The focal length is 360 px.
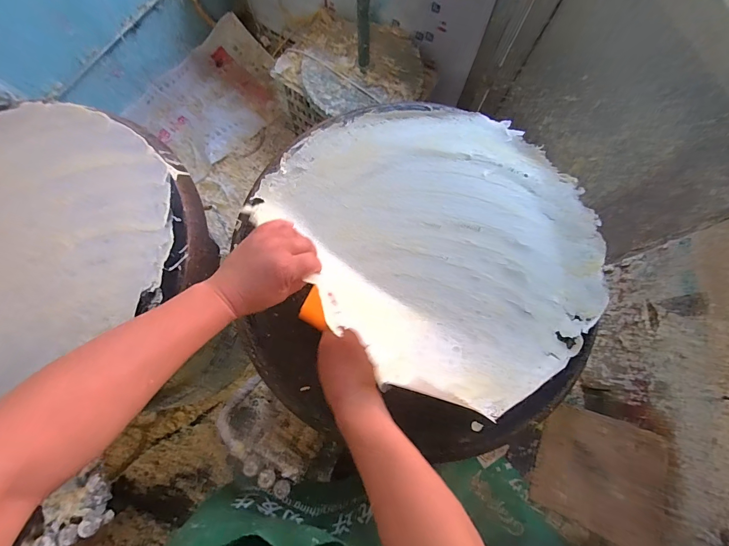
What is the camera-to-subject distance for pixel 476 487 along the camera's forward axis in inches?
29.14

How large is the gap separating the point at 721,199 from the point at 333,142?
31.16 inches

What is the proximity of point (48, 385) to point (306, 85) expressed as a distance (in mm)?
1190

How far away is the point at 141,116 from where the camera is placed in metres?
1.52

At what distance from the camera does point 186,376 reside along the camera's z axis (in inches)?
33.81

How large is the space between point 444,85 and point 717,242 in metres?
1.07

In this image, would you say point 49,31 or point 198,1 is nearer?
point 49,31

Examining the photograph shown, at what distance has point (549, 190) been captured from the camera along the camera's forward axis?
25.99 inches

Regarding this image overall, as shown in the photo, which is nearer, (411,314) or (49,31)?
(411,314)

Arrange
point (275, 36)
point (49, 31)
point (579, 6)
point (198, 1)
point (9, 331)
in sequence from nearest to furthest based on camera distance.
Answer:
point (9, 331) < point (579, 6) < point (49, 31) < point (198, 1) < point (275, 36)

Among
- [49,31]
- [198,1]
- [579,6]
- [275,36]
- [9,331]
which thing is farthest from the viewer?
[275,36]

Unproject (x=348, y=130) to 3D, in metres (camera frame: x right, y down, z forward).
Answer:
(-0.030, -0.273, 0.688)

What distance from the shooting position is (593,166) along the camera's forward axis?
3.307 feet

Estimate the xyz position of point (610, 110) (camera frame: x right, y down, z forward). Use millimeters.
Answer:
(596, -394, 878)

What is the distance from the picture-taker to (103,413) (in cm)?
29.5

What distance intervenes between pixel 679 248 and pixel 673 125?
1.023ft

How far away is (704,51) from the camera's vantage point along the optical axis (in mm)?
666

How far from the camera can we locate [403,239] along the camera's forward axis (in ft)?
2.04

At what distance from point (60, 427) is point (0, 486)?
43mm

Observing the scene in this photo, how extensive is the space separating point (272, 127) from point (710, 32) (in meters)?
1.40

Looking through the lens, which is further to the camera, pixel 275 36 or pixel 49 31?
pixel 275 36

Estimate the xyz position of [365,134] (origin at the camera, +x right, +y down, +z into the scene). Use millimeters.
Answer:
(1, -263, 683)

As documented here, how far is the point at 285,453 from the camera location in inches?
24.01
